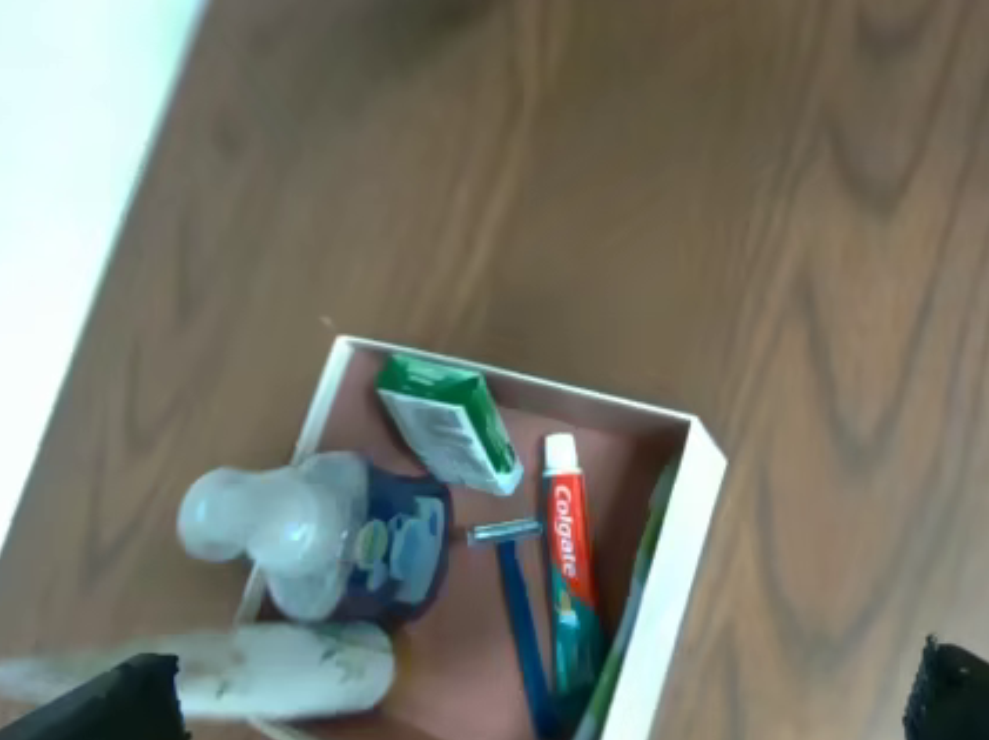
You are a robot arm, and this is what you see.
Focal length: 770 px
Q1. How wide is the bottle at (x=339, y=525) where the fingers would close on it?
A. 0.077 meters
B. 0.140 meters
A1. A. 0.077 meters

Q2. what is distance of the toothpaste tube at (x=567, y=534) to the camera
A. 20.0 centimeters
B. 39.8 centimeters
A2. B. 39.8 centimeters

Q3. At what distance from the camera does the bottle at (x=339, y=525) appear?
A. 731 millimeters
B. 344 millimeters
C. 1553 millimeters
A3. B. 344 millimeters

